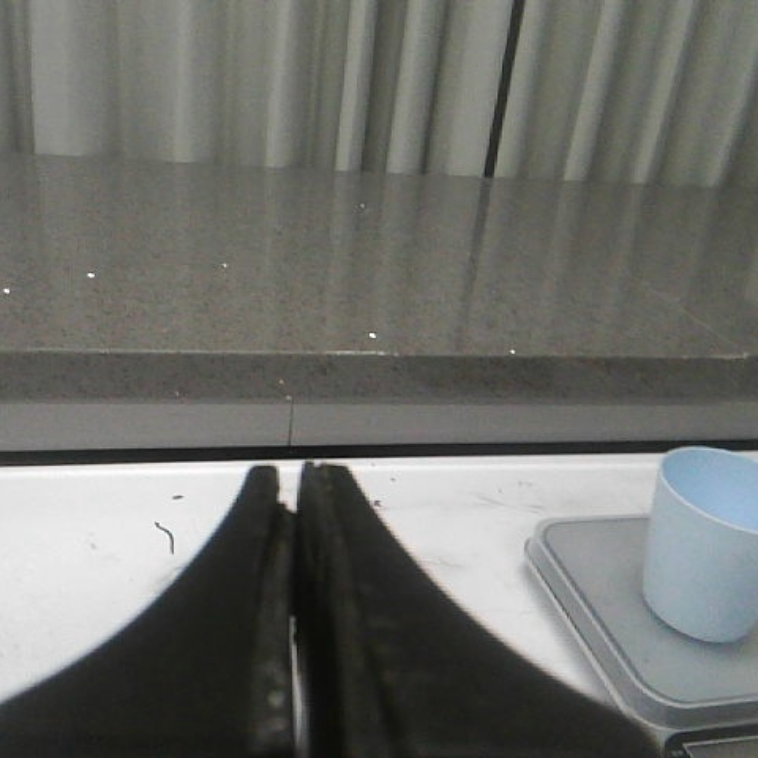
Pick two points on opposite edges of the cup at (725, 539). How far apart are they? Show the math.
Real span ≈ 10.1 cm
Edge pixels: (705, 640), (742, 456)
Span in pixels = √((742 - 705)² + (640 - 456)²) = 188 px
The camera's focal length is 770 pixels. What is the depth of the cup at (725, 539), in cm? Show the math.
Depth = focal length × real span / span in pixels = 770 × 10.1 / 188 = 41.4 cm
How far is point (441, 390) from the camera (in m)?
0.608
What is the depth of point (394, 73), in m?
1.165
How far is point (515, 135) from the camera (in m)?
1.207
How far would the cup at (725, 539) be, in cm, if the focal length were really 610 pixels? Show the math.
Depth = focal length × real span / span in pixels = 610 × 10.1 / 188 = 32.8 cm
